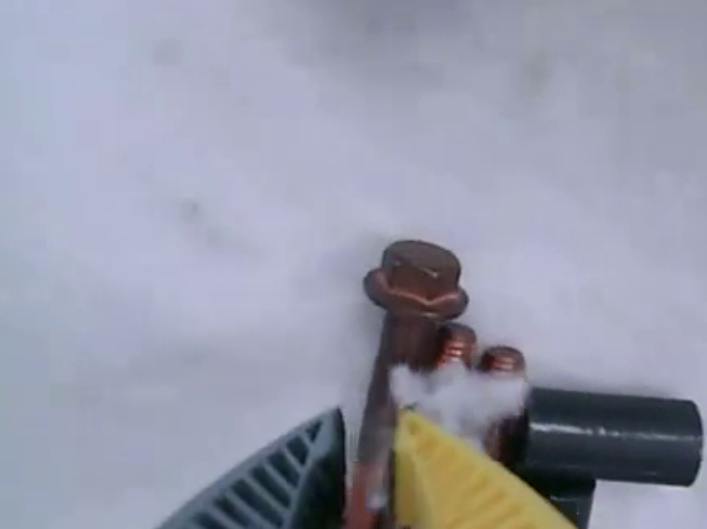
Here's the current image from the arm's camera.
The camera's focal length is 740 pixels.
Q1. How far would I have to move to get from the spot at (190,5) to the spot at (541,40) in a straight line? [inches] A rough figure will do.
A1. 3 inches

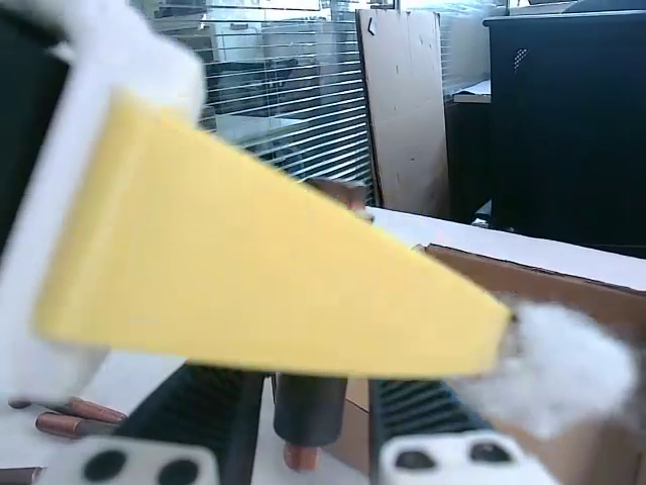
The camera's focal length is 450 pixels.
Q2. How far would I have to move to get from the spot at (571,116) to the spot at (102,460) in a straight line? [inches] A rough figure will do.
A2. 25 inches

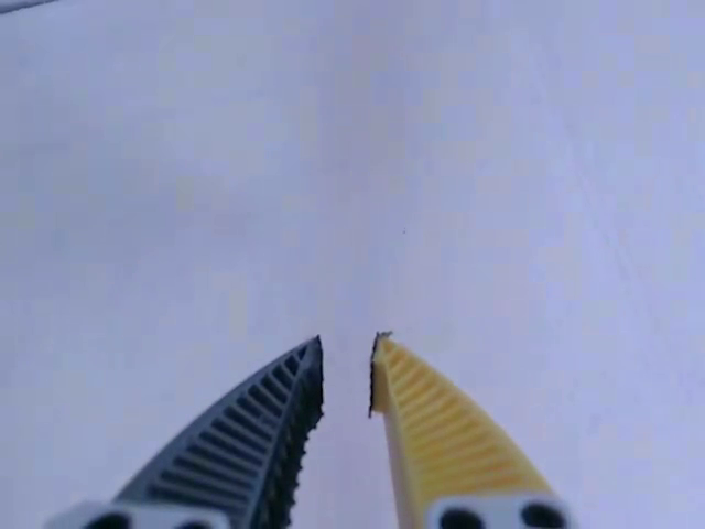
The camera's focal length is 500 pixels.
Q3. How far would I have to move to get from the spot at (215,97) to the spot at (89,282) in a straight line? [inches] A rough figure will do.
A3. 4 inches

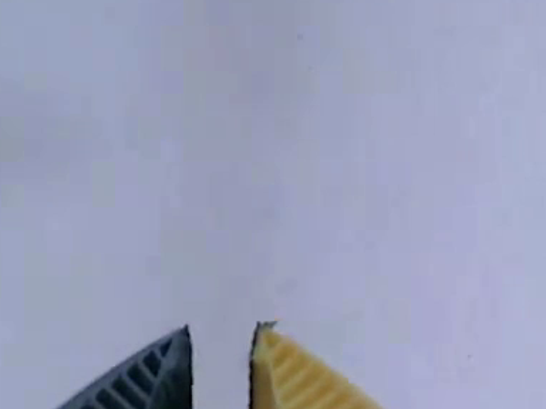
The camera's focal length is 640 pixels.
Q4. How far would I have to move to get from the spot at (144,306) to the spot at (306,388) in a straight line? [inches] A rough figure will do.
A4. 4 inches

